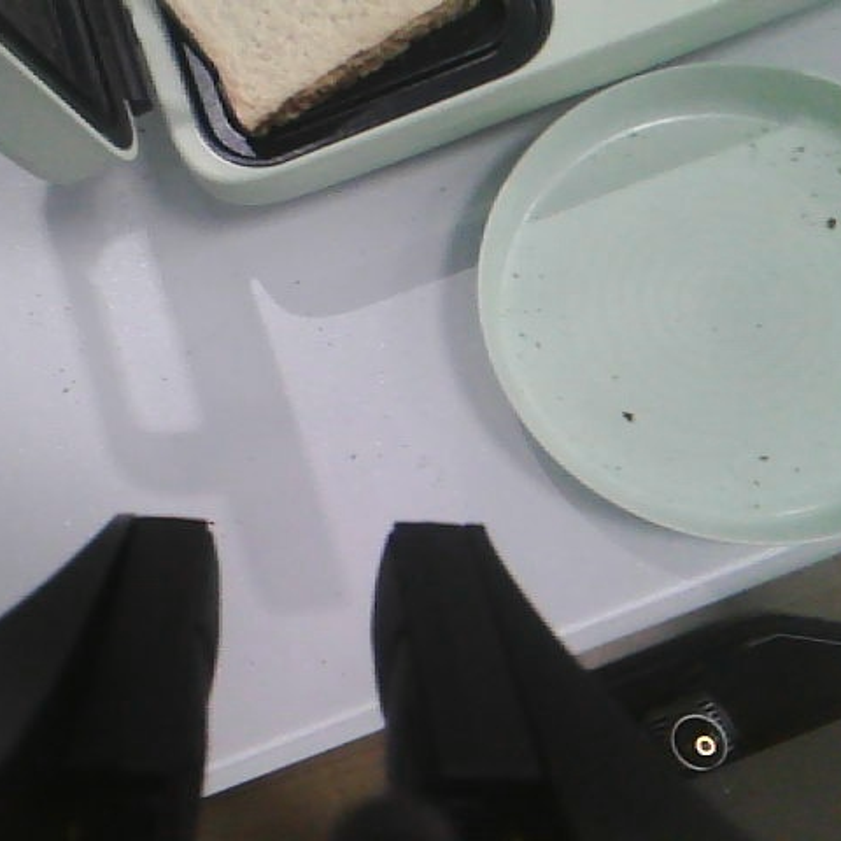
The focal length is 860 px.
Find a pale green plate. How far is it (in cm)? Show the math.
Pixel: (671, 258)
Edges: (670, 70), (670, 526)
Apparent size = 526 - 70 = 456 px
Actual size: about 18.0 cm
Depth = focal length * actual size / apparent size = 860 * 18.0 / 456 = 33.9 cm
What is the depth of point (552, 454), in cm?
31.9
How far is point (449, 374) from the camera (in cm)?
35.2
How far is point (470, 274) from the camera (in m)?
0.361
